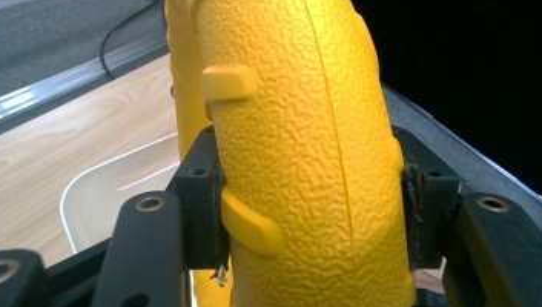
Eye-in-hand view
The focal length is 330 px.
**Question:** The spot at (17, 129) and the spot at (5, 23): which is further from the camera? Answer in a sentence.
**Answer:** The spot at (5, 23), it's more distant.

**Question:** Which has more distance from the camera: the spot at (160, 83) or the spot at (367, 284)? Tell me briefly.
**Answer:** The spot at (160, 83).

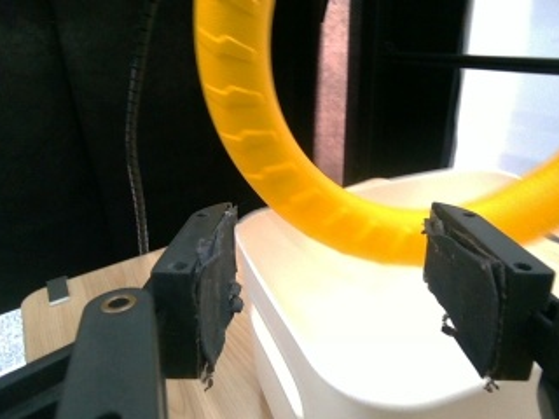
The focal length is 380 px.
**Question:** The spot at (34, 191) and the spot at (348, 329): which is further from the camera? Answer in a sentence.
**Answer:** The spot at (34, 191), it's more distant.

**Question:** Which has more distance from the camera: the spot at (245, 353) or the spot at (325, 133)? Tell me briefly.
**Answer:** The spot at (325, 133).

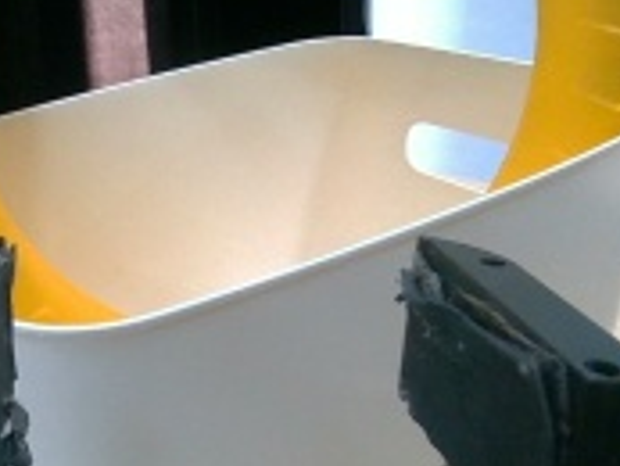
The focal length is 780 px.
**Question:** The spot at (91, 385) and the spot at (288, 360): which is further from the camera? Answer in a sentence.
**Answer:** The spot at (288, 360), it's more distant.

**Question:** Which has more distance from the camera: the spot at (593, 406) or the spot at (327, 327)? Tell me briefly.
**Answer:** The spot at (327, 327).

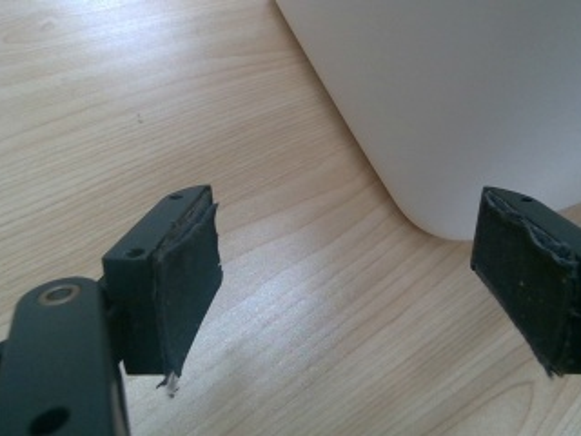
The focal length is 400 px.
**Question:** The spot at (57, 322) and the spot at (331, 244): which is further from the camera? Answer in a sentence.
**Answer:** The spot at (331, 244), it's more distant.

**Question:** Which has more distance from the camera: the spot at (138, 53) or the spot at (403, 291)? Tell me briefly.
**Answer:** The spot at (138, 53).

